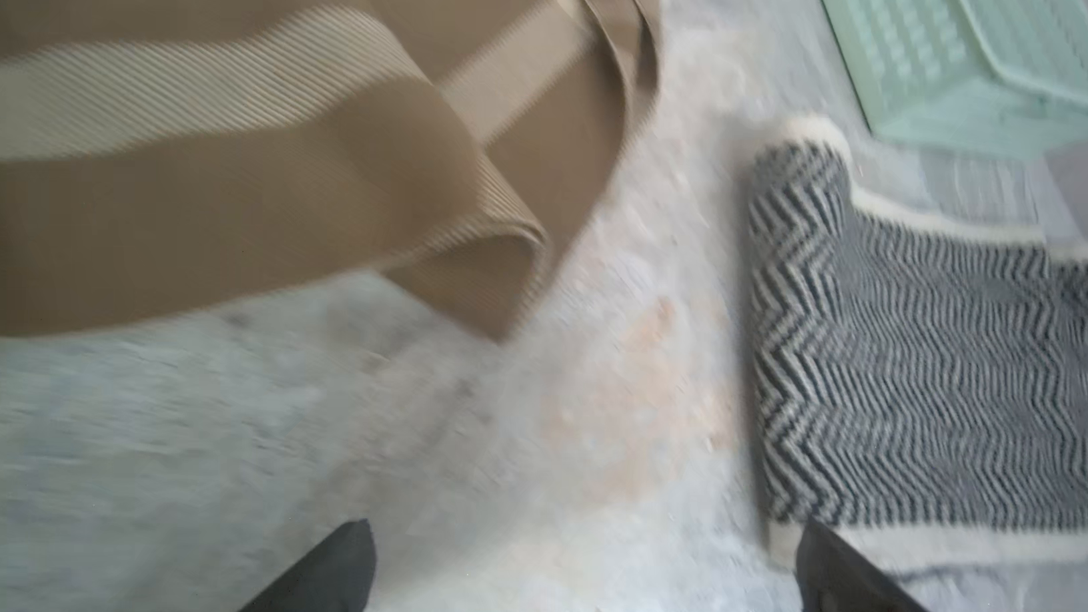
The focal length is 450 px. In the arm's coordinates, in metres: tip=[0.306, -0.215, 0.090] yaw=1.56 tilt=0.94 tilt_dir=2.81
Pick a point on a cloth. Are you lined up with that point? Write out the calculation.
Cloth: pixel (299, 71)
Going straight down, the gripper lands at: (507, 505)
Gap right in the picture ≈ -0.091 m
Gap up in the picture ≈ 0.135 m
Picture right, in the arm's axes = (cos(yaw), sin(yaw)) = (cos(1.56), sin(1.56)) = (0.011, 1.000)
Picture up, in the arm's axes = (-sin(yaw), cos(yaw)) = (-1.000, 0.011)
Move = gap right × picture right + gap up × picture up = -0.091 × (0.011, 1.000) + 0.135 × (-1.000, 0.011) = (-0.136, -0.090) m
Goal = tip + move = (0.306, -0.215) + (-0.136, -0.090) = (0.170, -0.305) m
Distance to move = √((-0.136)² + (-0.090)²) = 0.163 m
Lined up (within 0.02 m)? 0.163 ≥ 0.02, so no
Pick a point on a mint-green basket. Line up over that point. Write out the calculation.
Mint-green basket: pixel (980, 59)
Going straight down, the gripper lands at: (507, 505)
Gap right in the picture ≈ 0.268 m
Gap up in the picture ≈ 0.237 m
Picture right, in the arm's axes = (cos(yaw), sin(yaw)) = (cos(1.56), sin(1.56)) = (0.011, 1.000)
Picture up, in the arm's axes = (-sin(yaw), cos(yaw)) = (-1.000, 0.011)
Move = gap right × picture right + gap up × picture up = 0.268 × (0.011, 1.000) + 0.237 × (-1.000, 0.011) = (-0.234, 0.271) m
Goal = tip + move = (0.306, -0.215) + (-0.234, 0.271) = (0.072, 0.056) m
Distance to move = √((-0.234)² + 0.271²) = 0.358 m
Already lined up (within 0.02 m)? 0.358 ≥ 0.02, so no
